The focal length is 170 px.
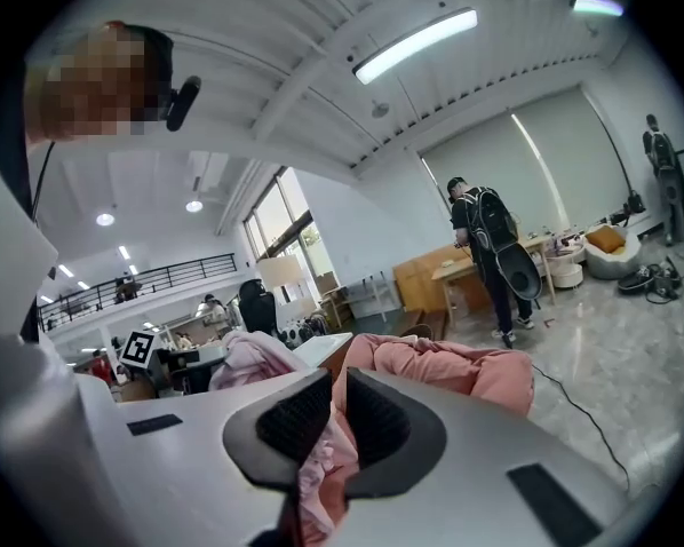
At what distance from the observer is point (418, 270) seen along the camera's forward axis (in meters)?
2.694

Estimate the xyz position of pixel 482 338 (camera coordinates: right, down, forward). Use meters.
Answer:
(1.545, 0.691, 1.521)

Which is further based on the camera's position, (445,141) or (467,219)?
(445,141)

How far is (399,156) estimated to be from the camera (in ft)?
8.425

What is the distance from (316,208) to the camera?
12.274ft

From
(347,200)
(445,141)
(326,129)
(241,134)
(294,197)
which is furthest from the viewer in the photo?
(294,197)

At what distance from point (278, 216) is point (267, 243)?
1.094 metres

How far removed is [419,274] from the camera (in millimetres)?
2689

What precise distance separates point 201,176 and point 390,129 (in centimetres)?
488.3

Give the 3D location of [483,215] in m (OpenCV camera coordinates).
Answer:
(1.039, -0.439, 1.046)

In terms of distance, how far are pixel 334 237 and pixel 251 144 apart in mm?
2377

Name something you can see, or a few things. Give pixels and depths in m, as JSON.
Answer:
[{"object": "cloth", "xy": [255, 359], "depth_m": 0.261}, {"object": "person", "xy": [490, 256], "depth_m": 1.075}, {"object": "seat", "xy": [451, 372], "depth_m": 0.331}]

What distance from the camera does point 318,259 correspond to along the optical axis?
4407 mm

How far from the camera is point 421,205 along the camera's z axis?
255.1 centimetres

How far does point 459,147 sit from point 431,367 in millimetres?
3339

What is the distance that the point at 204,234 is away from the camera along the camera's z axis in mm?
5628

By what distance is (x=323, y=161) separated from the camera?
90.27 inches

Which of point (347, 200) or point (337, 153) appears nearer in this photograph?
point (337, 153)
